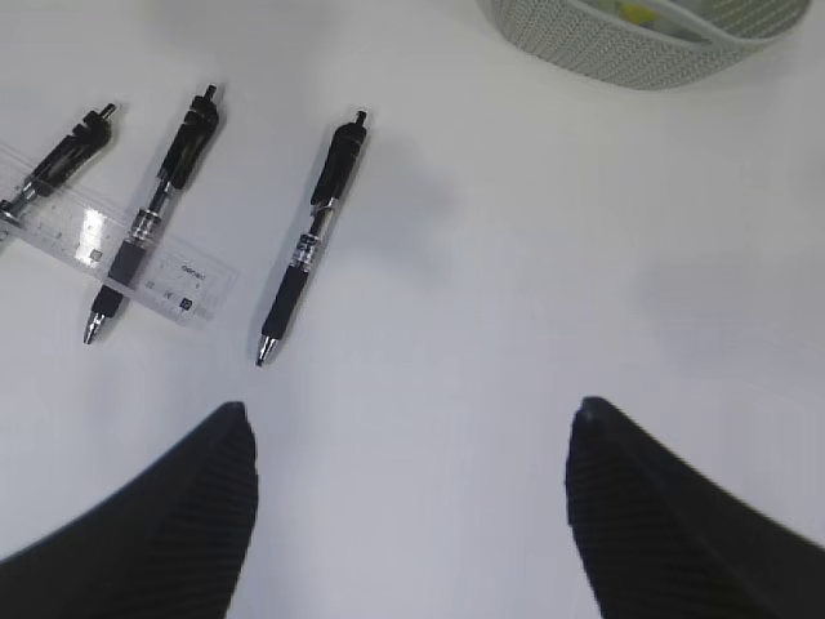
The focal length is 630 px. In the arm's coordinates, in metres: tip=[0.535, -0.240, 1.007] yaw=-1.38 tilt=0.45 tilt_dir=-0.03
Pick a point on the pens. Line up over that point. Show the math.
Pens: pixel (310, 245)
Going straight down, the gripper lands at: (359, 336)
Gap right in the image ≈ -0.025 m
Gap up in the image ≈ 0.049 m
Image right, in the arm's axes = (cos(yaw), sin(yaw)) = (cos(-1.38), sin(-1.38)) = (0.190, -0.982)
Image up, in the arm's axes = (-sin(yaw), cos(yaw)) = (0.982, 0.190)
Move = gap right · image right + gap up · image up = -0.025 · (0.190, -0.982) + 0.049 · (0.982, 0.190) = (0.043, 0.034) m
Target = tip + move = (0.535, -0.240) + (0.043, 0.034) = (0.578, -0.206) m
Distance to move = √(0.043² + 0.034²) = 0.055 m
Lined up before the move (within 0.02 m)? 0.055 ≥ 0.02, so no
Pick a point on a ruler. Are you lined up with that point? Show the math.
Ruler: pixel (130, 259)
Going straight down, the gripper lands at: (359, 336)
Gap right in the image ≈ -0.114 m
Gap up in the image ≈ 0.041 m
Image right, in the arm's axes = (cos(yaw), sin(yaw)) = (cos(-1.38), sin(-1.38)) = (0.190, -0.982)
Image up, in the arm's axes = (-sin(yaw), cos(yaw)) = (0.982, 0.190)
Move = gap right · image right + gap up · image up = -0.114 · (0.190, -0.982) + 0.041 · (0.982, 0.190) = (0.019, 0.120) m
Target = tip + move = (0.535, -0.240) + (0.019, 0.120) = (0.554, -0.120) m
Distance to move = √(0.019² + 0.120²) = 0.121 m
Lined up (within 0.02 m)? 0.121 ≥ 0.02, so no
